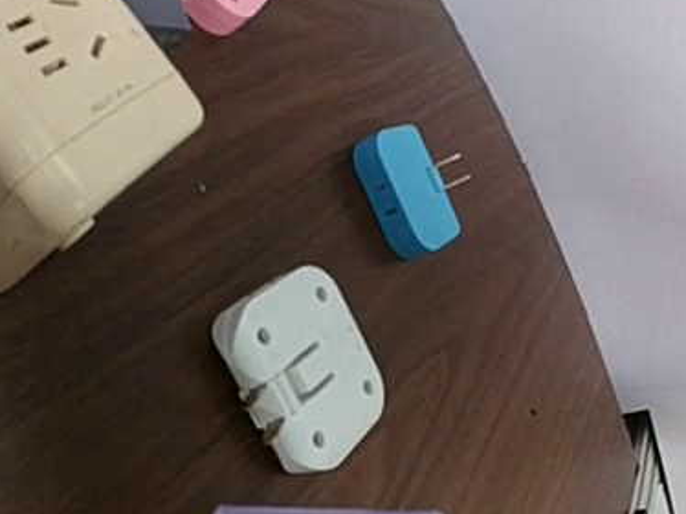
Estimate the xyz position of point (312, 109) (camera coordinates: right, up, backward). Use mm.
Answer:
(-14, 70, -289)

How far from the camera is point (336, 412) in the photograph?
0.211m

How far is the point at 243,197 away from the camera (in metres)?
0.233

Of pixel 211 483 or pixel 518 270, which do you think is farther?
pixel 518 270

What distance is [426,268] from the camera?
32.4 centimetres

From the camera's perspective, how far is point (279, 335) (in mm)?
203

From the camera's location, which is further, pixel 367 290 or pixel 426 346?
pixel 426 346

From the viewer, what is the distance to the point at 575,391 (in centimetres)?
45.3

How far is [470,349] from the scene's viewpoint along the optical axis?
13.18 inches

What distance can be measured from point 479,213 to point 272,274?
0.210 m

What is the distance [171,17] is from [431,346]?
197 mm

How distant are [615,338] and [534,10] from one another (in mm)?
328

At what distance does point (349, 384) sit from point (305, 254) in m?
0.059

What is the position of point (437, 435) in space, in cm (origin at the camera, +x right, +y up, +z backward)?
(4.6, -8.5, -28.6)

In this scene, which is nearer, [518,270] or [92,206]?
[92,206]

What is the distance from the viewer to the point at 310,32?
31.1 centimetres

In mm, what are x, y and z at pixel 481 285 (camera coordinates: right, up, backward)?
(85, -17, -371)

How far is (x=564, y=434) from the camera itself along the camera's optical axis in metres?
0.414

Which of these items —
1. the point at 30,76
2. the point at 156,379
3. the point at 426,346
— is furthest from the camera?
the point at 426,346

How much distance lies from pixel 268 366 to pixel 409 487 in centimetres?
10.5

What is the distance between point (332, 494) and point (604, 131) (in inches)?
17.09

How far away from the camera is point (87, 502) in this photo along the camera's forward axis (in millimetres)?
147

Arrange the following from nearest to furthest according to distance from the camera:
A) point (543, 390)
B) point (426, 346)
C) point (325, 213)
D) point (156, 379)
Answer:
point (156, 379) → point (325, 213) → point (426, 346) → point (543, 390)
